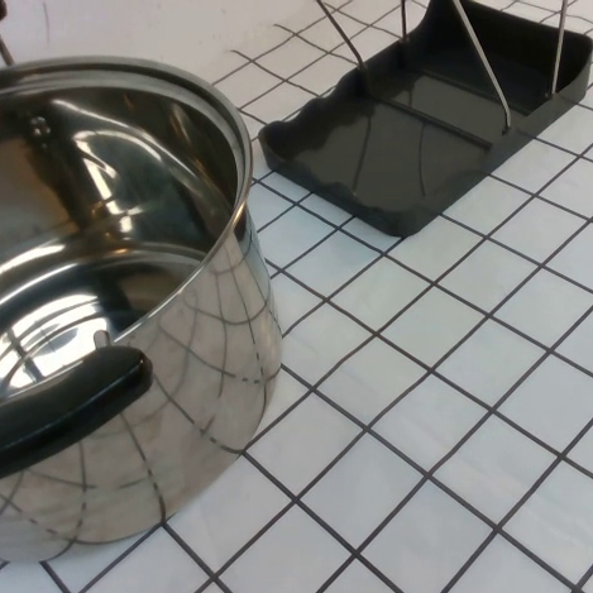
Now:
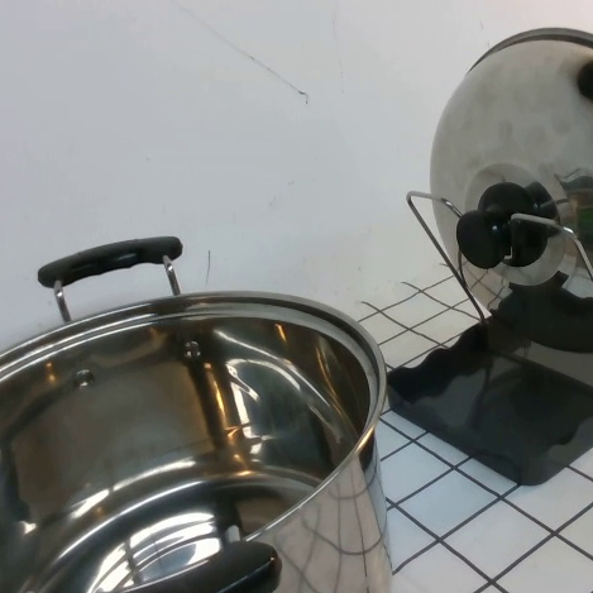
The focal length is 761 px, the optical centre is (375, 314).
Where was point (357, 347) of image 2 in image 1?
[216, 114]
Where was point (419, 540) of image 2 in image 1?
[306, 302]
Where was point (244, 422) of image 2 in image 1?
[106, 198]
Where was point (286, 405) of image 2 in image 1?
[148, 177]
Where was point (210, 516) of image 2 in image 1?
[93, 297]
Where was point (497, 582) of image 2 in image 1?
[381, 333]
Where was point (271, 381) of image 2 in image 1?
[127, 153]
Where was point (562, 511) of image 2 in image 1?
[440, 262]
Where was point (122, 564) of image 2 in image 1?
[10, 352]
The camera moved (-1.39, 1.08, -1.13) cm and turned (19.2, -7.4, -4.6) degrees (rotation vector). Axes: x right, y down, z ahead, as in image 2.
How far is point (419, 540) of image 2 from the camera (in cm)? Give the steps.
Same point in image 1: (306, 302)
Lens distortion: small
Without the rotation = (306, 302) rotated by (-19.2, 7.4, 4.6) degrees = (395, 563)
Shift in x = 395 - 419 = -24 px
Pixels from centre = 395 - 375 = 20 px
Depth = (focal length * move right - pixels from centre * move ahead) / shift = (761 * (-1.39) - 20 * (-1.13)) / (-24) = (-1057.79 - (-22.6)) / (-24) = -1035.19 / (-24) = 43.1 cm
